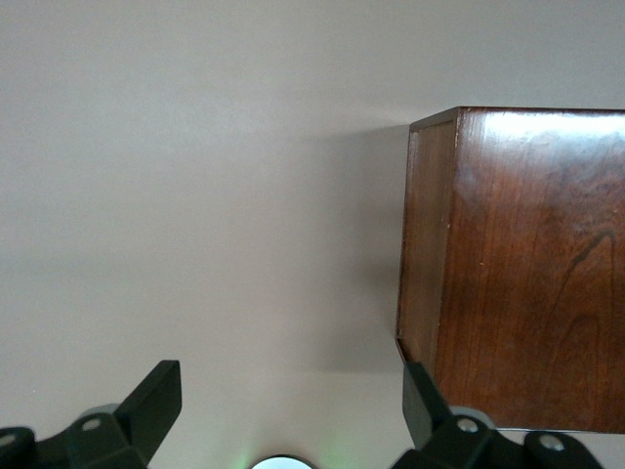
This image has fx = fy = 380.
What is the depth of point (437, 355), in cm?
40.6
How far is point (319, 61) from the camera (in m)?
0.545
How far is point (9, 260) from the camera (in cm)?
62.1
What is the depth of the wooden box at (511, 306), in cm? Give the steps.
Actual size ≈ 34.0 cm
Edges: (511, 108), (511, 426)
Size in the image = 426 - 108 = 318 px
Depth = focal length · actual size / size in the image = 380 · 34.0 / 318 = 40.6 cm
